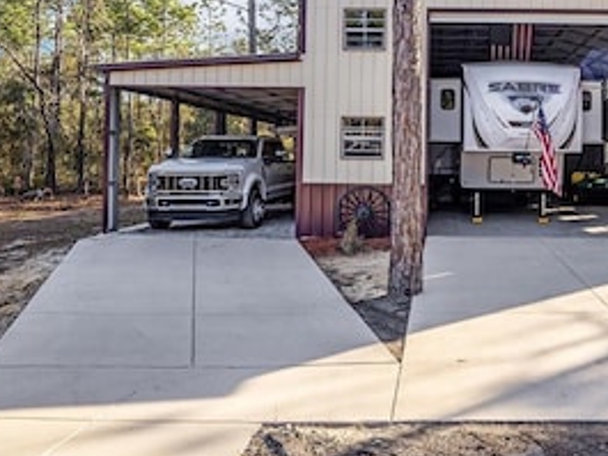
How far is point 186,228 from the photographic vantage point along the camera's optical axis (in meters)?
13.8

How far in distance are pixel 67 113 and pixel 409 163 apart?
25.8m

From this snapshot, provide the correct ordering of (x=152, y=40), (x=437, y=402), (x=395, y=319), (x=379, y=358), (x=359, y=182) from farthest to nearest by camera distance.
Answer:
1. (x=152, y=40)
2. (x=359, y=182)
3. (x=395, y=319)
4. (x=379, y=358)
5. (x=437, y=402)

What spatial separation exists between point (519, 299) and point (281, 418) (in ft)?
12.4

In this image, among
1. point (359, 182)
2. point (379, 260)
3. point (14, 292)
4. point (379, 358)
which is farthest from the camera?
point (359, 182)

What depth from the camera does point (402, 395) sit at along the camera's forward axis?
491cm

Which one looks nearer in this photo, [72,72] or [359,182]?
[359,182]

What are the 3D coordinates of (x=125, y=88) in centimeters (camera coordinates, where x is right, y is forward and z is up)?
(-317, 1349, 263)

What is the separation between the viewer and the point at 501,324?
21.5 ft

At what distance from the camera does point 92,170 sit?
30.4 m

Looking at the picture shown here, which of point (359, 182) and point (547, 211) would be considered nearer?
point (359, 182)

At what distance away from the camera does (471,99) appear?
489 inches

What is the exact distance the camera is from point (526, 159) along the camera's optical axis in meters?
13.1

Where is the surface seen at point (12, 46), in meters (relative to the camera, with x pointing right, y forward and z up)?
(-10.55, 28.14, 6.90)

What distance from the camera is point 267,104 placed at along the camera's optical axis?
18.0 m

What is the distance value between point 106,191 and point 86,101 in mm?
16948

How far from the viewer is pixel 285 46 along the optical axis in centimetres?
3067

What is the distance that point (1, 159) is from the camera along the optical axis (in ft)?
101

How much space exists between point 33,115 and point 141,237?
1847 centimetres

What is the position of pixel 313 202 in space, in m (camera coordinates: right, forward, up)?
(0.25, 12.80, 0.48)

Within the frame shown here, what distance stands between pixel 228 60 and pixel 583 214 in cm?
861

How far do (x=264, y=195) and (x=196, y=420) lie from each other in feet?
32.0

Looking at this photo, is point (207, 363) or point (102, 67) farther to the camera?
point (102, 67)
